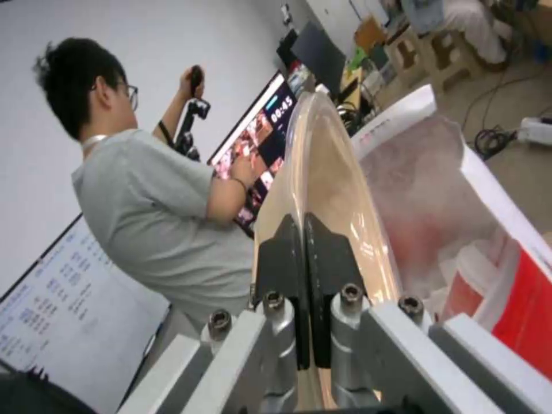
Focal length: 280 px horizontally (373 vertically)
Which object lies further away from the lens, the point at column 497, row 45 or the point at column 169, row 176?
Options: the point at column 497, row 45 | the point at column 169, row 176
-> the point at column 497, row 45
Checking: how far is the point at column 169, row 176 from the point at column 154, row 87?
Options: 74.3cm | 114.0cm | 268.8cm | 175.1cm
-> 268.8cm
Estimate the distance between the camera and the point at column 486, row 357.
Options: 12.4cm | 6.8cm | 2.0cm | 3.7cm
-> 6.8cm
What is the depth value of the point at column 204, row 223?
Options: 80.9cm | 40.7cm
-> 80.9cm
Is the point at column 154, row 87 nearer the camera than the point at column 42, row 341, or is it the reverse?
Options: the point at column 154, row 87 | the point at column 42, row 341
-> the point at column 42, row 341
